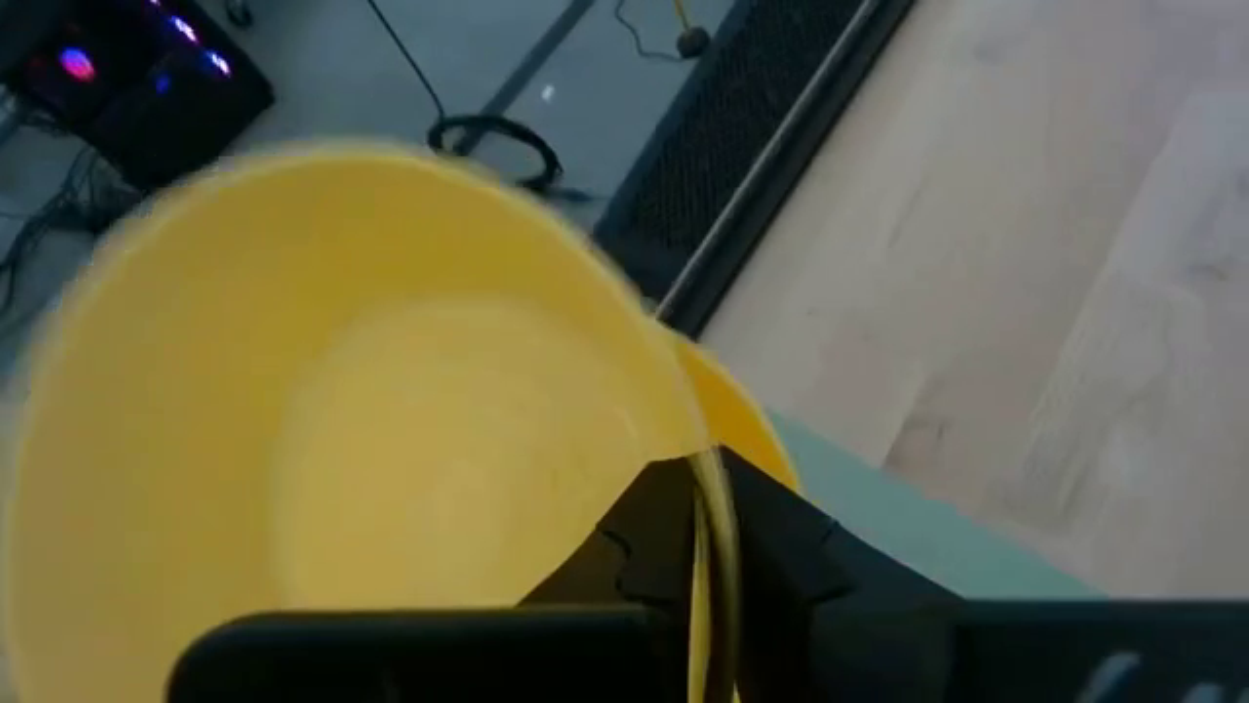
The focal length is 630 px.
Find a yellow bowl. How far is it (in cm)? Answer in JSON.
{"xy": [358, 401], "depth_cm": 13.5}
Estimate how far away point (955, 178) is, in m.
0.351
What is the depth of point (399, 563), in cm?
13.6
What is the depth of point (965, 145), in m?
0.358
